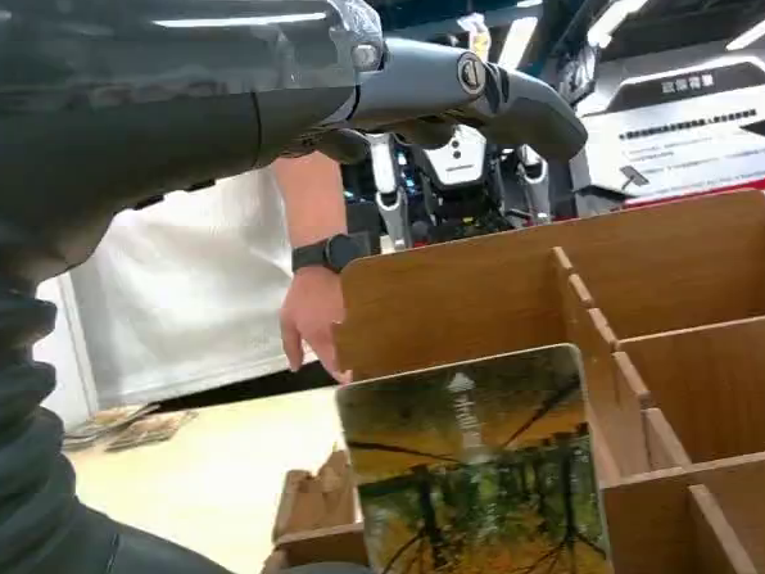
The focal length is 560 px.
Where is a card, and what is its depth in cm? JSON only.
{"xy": [475, 471], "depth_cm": 12.4}
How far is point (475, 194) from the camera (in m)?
2.178
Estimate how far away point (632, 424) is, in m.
0.163
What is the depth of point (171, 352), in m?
0.656
